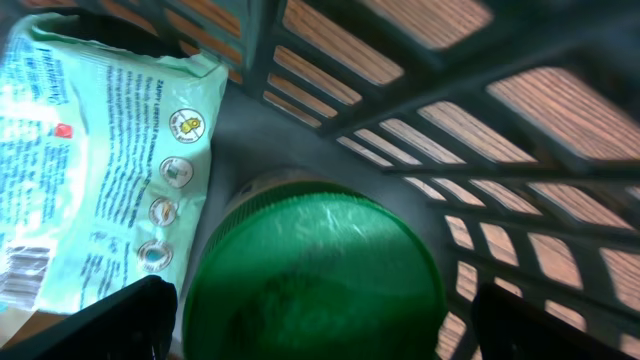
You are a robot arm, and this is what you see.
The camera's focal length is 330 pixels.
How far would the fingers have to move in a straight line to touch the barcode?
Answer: approx. 4.6 inches
